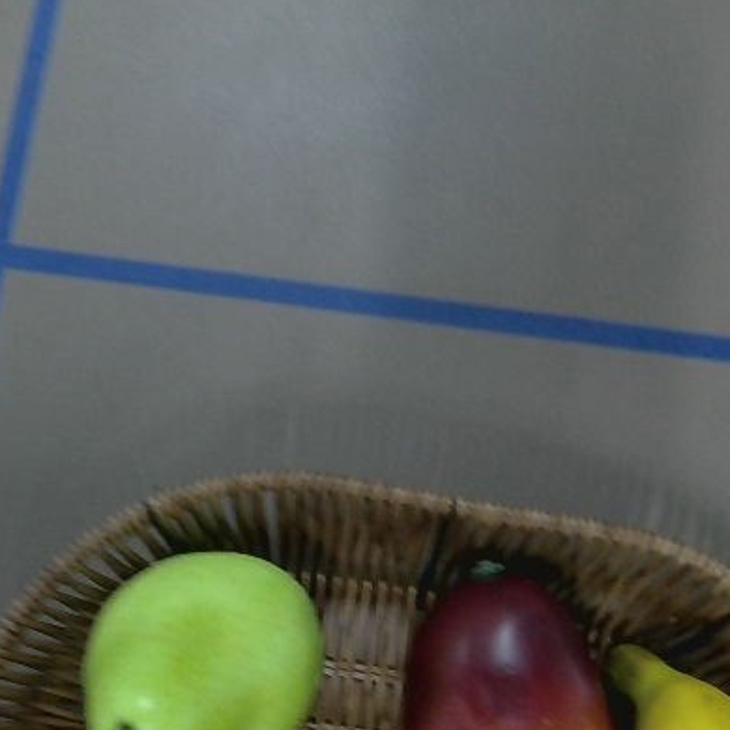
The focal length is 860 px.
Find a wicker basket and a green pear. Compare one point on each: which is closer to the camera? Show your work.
Wicker basket: at (369, 547), depth ≈ 27.9 cm
Green pear: at (203, 650), depth ≈ 23.5 cm
Depths: 23.5 < 27.9
Answer: green pear
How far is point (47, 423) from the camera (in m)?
0.317
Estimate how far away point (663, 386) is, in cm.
30.5
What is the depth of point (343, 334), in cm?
31.3
